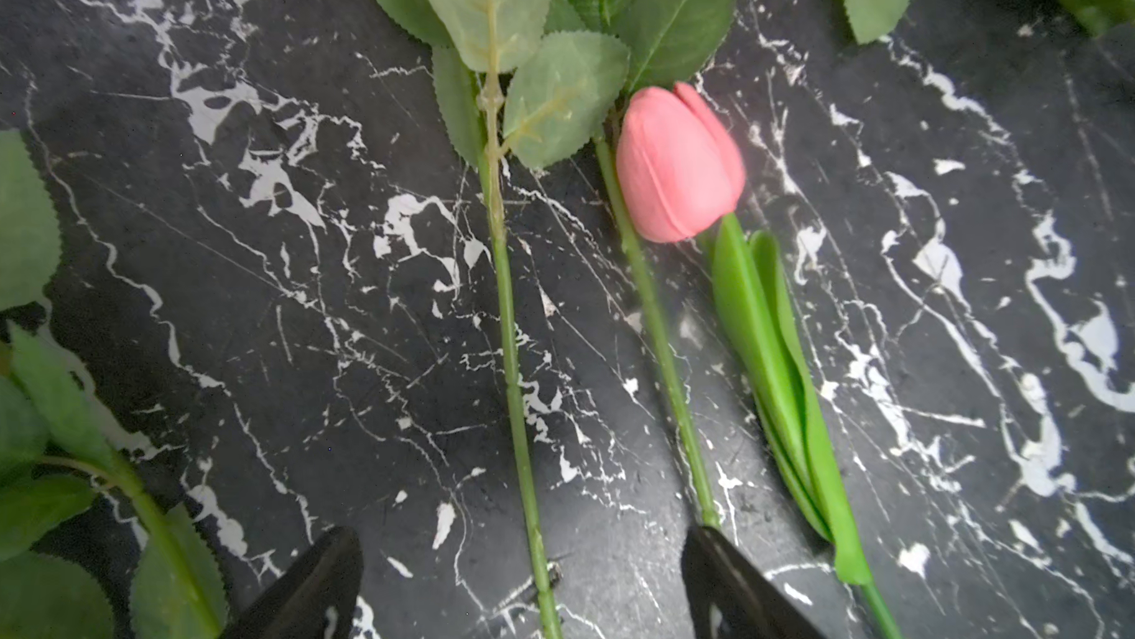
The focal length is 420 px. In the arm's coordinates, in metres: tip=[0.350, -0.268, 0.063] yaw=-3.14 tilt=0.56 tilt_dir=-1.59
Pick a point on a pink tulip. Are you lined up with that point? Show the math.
Pink tulip: pixel (676, 162)
Spot straight below the gripper: (523, 484)
Gap right in the image ≈ 0.045 m
Gap up in the image ≈ 0.095 m
Image right, in the arm's axes = (cos(yaw), sin(yaw)) = (cos(-3.14), sin(-3.14)) = (-1.000, -0.002)
Image up, in the arm's axes = (-sin(yaw), cos(yaw)) = (0.002, -1.000)
Move = gap right × image right + gap up × image up = 0.045 × (-1.000, -0.002) + 0.095 × (0.002, -1.000) = (-0.045, -0.095) m
New position = tip + move = (0.350, -0.268) + (-0.045, -0.095) = (0.305, -0.363) m
Length of the move = √((-0.045)² + (-0.095)²) = 0.105 m
Lined up (within 0.02 m)? 0.105 ≥ 0.02, so no
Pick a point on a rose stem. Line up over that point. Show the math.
Rose stem: pixel (509, 336)
Spot straight below the gripper: (523, 484)
Gap right in the image ≈ -0.005 m
Gap up in the image ≈ 0.048 m
Image right, in the arm's axes = (cos(yaw), sin(yaw)) = (cos(-3.14), sin(-3.14)) = (-1.000, -0.002)
Image up, in the arm's axes = (-sin(yaw), cos(yaw)) = (0.002, -1.000)
Move = gap right × image right + gap up × image up = -0.005 × (-1.000, -0.002) + 0.048 × (0.002, -1.000) = (0.005, -0.048) m
New position = tip + move = (0.350, -0.268) + (0.005, -0.048) = (0.355, -0.316) m
Length of the move = √(0.005² + (-0.048)²) = 0.048 m
Lined up before moving (within 0.02 m)? 0.048 ≥ 0.02, so no
